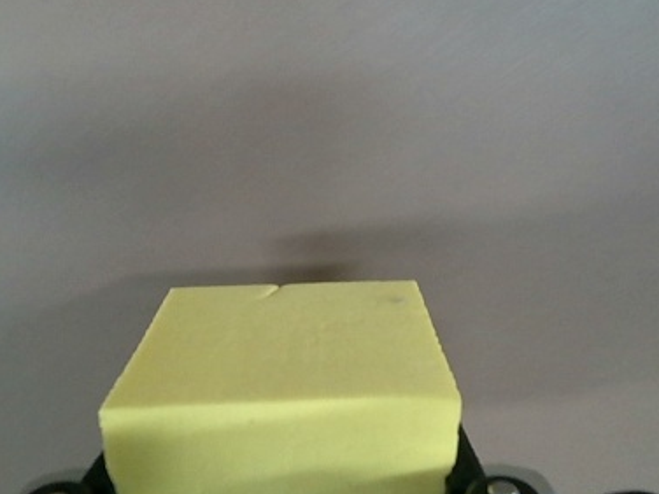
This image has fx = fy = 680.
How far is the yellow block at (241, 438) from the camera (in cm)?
11.6
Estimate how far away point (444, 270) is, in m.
0.211
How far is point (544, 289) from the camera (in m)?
0.213
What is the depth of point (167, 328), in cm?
14.6
